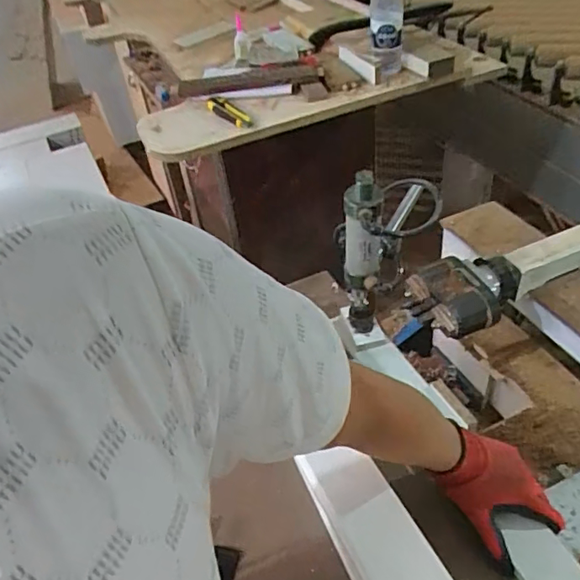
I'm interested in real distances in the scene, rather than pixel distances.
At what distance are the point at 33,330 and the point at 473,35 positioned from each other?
1.710 meters

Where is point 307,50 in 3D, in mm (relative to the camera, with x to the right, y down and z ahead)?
(40, -555, 1266)

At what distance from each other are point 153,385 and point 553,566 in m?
0.558

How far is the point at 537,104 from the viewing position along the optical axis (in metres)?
1.477

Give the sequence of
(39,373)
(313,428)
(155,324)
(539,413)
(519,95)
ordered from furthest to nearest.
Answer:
1. (519,95)
2. (539,413)
3. (313,428)
4. (155,324)
5. (39,373)

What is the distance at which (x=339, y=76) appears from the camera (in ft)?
3.739

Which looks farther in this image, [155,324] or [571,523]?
[571,523]

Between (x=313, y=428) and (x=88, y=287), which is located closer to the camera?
(x=88, y=287)

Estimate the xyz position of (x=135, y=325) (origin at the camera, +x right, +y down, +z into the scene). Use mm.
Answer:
(-58, 13, 205)

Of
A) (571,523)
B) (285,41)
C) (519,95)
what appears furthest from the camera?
(519,95)

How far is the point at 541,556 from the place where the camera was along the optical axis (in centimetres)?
58.8

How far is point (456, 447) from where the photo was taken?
58.6 cm

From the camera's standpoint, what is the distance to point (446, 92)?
5.940ft

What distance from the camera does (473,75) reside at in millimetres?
1166

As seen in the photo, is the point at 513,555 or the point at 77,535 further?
the point at 513,555

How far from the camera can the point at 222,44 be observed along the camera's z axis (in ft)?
4.476

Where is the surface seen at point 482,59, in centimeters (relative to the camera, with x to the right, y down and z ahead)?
(41.6, -49.7, 118.0)

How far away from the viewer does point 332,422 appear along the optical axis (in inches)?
13.59

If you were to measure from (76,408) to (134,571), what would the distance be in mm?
63

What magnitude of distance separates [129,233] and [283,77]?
1.033 meters

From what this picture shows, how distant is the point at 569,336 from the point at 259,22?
3.670ft

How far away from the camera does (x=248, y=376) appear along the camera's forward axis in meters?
0.270

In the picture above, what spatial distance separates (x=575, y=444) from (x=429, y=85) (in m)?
0.730
